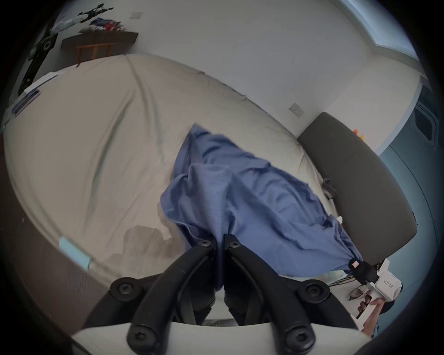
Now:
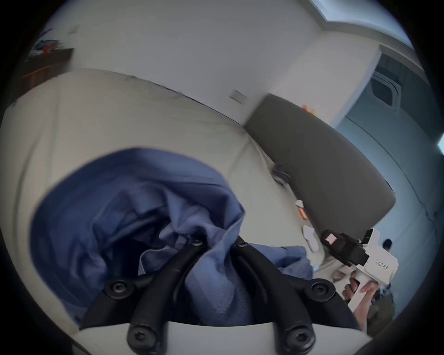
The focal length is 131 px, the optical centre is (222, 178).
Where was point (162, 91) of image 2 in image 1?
[230, 92]
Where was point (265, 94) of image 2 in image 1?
[320, 112]
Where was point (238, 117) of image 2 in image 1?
[293, 129]
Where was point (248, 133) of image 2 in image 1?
[301, 146]
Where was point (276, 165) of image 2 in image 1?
[326, 180]
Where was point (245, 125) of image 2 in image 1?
[298, 138]
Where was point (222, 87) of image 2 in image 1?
[284, 98]
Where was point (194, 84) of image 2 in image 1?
[259, 91]
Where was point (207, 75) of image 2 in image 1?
[271, 85]
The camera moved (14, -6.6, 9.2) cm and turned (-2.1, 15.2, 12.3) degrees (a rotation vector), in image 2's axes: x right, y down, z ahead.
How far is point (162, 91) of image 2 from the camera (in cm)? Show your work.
In image 1: (230, 92)
Lens distortion: too large to triangulate
Estimated depth ≈ 90.3 cm
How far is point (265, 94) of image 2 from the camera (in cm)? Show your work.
In image 1: (320, 112)
Lens distortion: too large to triangulate
Estimated depth ≈ 123.3 cm
